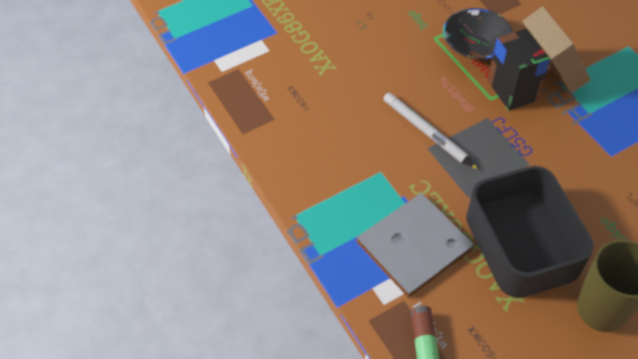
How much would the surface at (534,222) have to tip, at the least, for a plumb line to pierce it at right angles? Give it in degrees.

0

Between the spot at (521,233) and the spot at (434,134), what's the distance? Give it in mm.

157

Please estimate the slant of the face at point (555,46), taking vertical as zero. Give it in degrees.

60

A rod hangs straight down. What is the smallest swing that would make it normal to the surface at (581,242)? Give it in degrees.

90

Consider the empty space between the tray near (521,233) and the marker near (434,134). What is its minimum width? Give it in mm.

41

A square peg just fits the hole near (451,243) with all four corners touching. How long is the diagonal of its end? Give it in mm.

13

